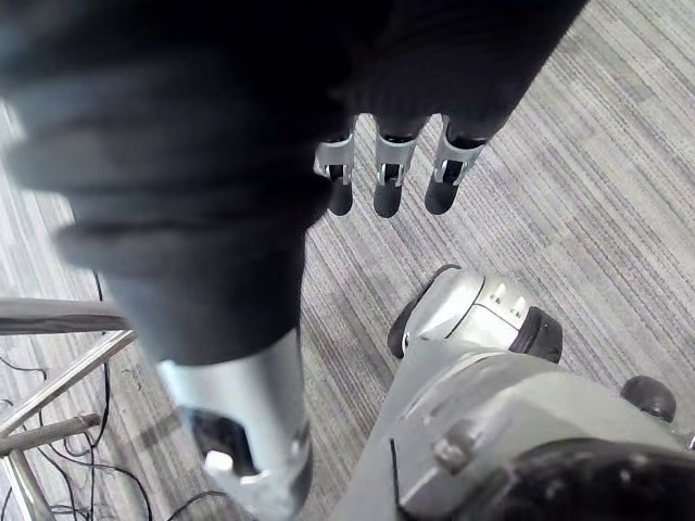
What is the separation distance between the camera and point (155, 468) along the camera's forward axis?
642 millimetres

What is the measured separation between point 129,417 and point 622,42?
110.1cm

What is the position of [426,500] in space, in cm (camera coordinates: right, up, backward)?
(2.2, -5.7, -8.3)

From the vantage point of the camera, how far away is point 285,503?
0.296 ft

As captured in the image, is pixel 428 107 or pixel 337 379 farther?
pixel 337 379

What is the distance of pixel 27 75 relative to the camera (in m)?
0.041

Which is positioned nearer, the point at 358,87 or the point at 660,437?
the point at 358,87

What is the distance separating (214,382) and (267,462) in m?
0.028

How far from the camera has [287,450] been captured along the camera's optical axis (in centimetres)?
8.3

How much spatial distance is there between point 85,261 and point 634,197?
2.176ft

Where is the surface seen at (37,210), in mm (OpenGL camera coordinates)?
(-720, 153, -789)

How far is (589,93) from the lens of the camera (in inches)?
20.39

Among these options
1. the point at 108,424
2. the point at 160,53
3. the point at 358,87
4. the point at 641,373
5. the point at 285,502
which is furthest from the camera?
the point at 108,424

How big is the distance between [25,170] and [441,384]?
143 mm

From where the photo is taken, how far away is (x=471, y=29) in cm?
6.2

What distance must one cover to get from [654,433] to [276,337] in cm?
10.9

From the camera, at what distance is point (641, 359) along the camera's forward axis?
475 mm

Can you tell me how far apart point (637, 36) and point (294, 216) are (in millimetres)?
752

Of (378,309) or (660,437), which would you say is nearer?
(660,437)

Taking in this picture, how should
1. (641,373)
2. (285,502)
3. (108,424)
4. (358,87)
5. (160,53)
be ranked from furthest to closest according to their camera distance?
1. (108,424)
2. (641,373)
3. (285,502)
4. (358,87)
5. (160,53)

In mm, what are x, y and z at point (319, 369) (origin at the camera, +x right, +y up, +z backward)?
(-32, -171, -589)

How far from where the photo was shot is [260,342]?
0.222 ft

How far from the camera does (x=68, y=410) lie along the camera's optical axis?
698 millimetres
